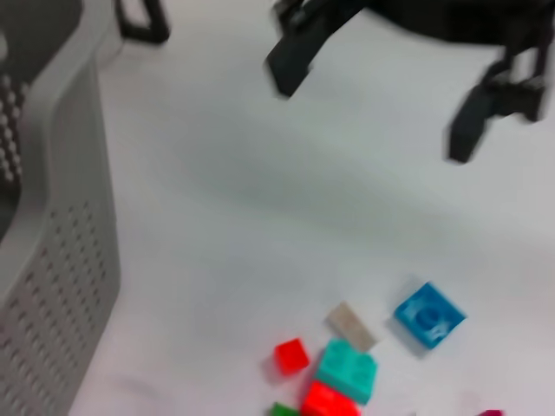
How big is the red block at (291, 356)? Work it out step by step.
Physical size ≈ 1.7 cm
Edge pixels: (277, 363), (305, 351)
Size in the image = sqrt((305 - 277)^2 + (363 - 351)^2) = 30 px
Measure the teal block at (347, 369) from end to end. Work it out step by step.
Physical size ≈ 3.0 cm
Edge pixels: (323, 355), (373, 384)
Size in the image = sqrt((373 - 323)^2 + (384 - 355)^2) = 58 px
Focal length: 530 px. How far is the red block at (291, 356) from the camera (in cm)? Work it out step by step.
Depth = focal length * physical size / size in the image = 530 * 1.7 / 30 = 30.0 cm
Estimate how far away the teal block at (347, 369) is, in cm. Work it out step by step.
Depth = focal length * physical size / size in the image = 530 * 3.0 / 58 = 27.4 cm
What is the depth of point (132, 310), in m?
0.315
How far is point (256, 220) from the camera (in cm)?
36.6
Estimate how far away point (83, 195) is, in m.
0.210
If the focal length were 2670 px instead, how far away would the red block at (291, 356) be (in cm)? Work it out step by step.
Depth = focal length * physical size / size in the image = 2670 * 1.7 / 30 = 151.3 cm
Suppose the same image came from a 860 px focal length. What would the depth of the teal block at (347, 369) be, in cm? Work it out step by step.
Depth = focal length * physical size / size in the image = 860 * 3.0 / 58 = 44.5 cm
